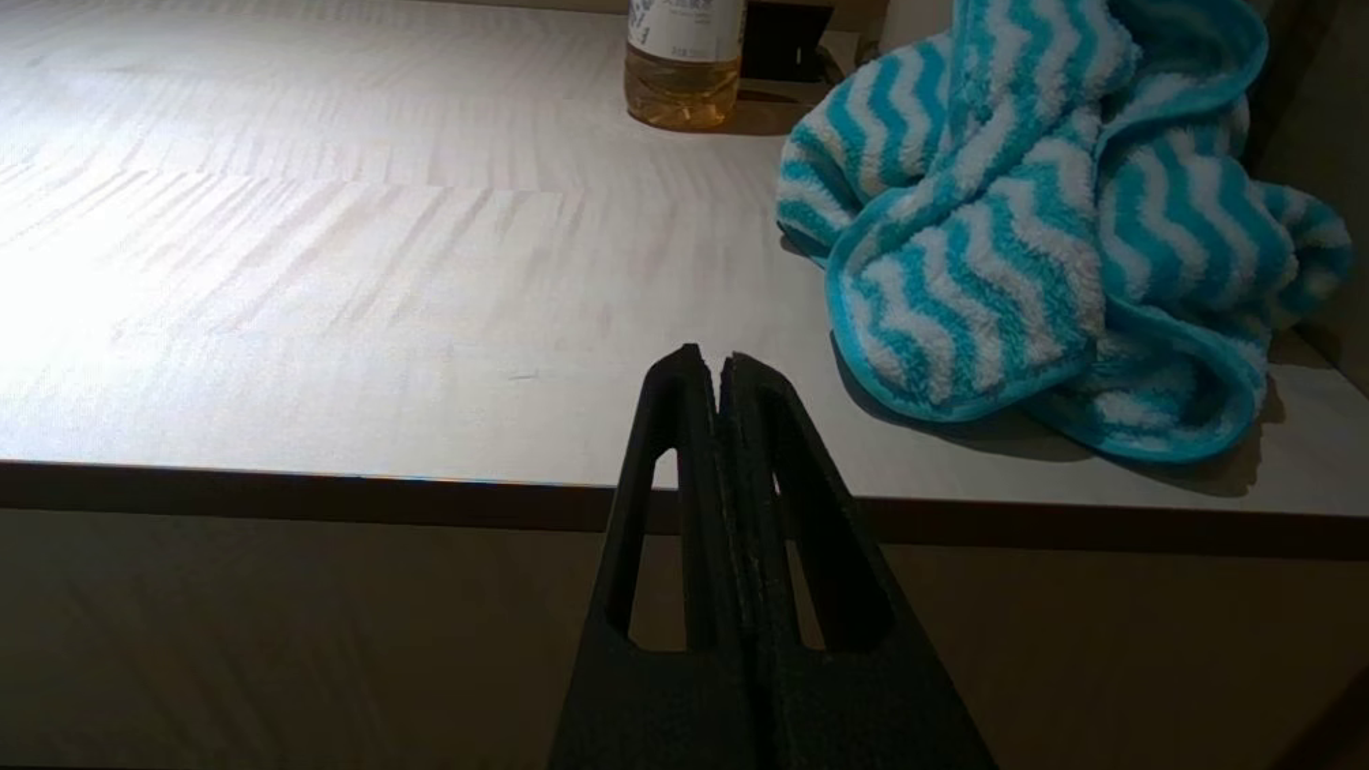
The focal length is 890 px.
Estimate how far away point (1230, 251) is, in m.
0.295
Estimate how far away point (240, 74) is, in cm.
52.5
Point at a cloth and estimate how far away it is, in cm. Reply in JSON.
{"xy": [1059, 250], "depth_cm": 27.8}
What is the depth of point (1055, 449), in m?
0.303
